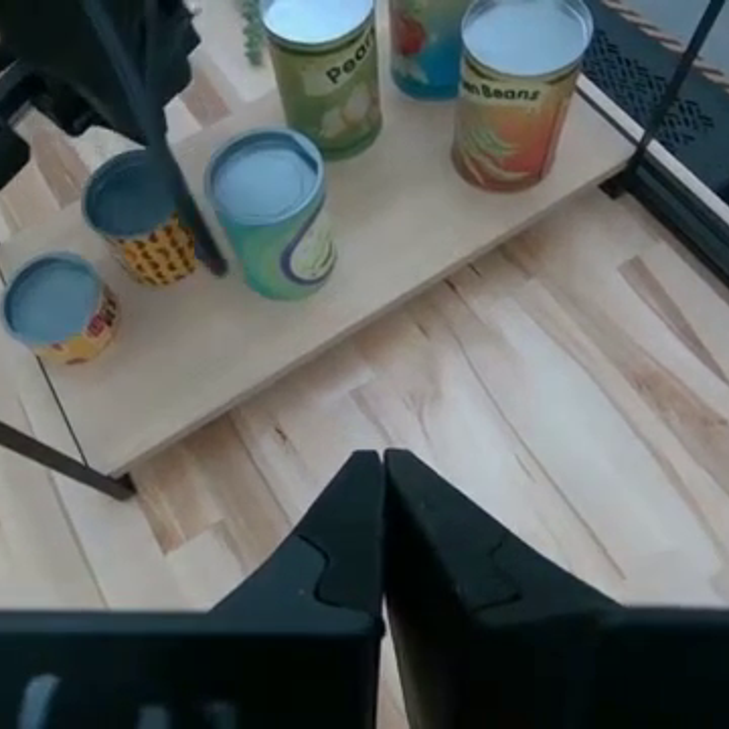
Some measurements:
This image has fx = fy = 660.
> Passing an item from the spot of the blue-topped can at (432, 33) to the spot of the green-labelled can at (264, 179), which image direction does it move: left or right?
left
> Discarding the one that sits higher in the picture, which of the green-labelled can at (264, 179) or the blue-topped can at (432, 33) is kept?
the green-labelled can
